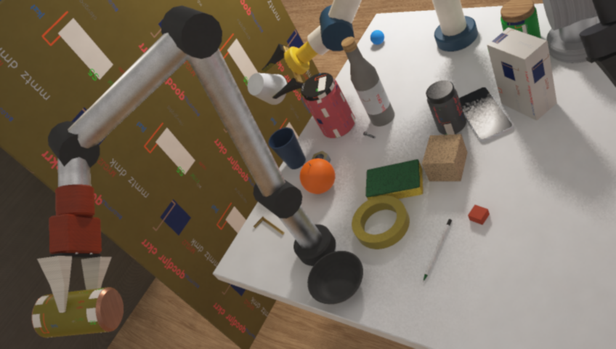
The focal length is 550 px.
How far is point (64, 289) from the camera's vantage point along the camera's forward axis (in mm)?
812

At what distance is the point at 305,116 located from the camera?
1.958 meters

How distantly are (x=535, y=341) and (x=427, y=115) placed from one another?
574 millimetres

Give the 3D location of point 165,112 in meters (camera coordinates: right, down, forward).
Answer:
(-0.384, -0.168, 1.480)

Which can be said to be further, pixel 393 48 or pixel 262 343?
pixel 262 343

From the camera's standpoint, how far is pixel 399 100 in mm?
1324

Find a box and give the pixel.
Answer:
(444, 158)

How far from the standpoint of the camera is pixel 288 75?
6.099 ft

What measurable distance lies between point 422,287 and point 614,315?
0.983 ft

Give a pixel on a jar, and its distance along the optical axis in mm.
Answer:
[327,105], 1254 mm

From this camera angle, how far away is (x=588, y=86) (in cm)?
110.7

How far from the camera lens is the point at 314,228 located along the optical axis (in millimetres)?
1074

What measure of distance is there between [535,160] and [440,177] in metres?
0.180

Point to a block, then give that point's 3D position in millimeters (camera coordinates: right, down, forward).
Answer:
(479, 214), at (314, 74, 1003)

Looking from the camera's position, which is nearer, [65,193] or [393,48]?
[65,193]

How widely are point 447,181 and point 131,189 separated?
0.807 m

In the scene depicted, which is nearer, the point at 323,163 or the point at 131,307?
the point at 323,163

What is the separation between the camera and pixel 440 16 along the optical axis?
4.308 ft

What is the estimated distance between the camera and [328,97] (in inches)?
48.93

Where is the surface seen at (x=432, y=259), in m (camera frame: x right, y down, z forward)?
(0.227, 0.154, 0.996)
